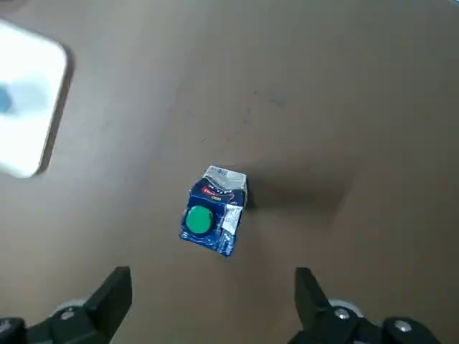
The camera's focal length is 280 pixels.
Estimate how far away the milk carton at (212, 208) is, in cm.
35.1
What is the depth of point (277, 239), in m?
0.537
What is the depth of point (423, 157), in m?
0.497
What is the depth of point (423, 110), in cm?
48.7
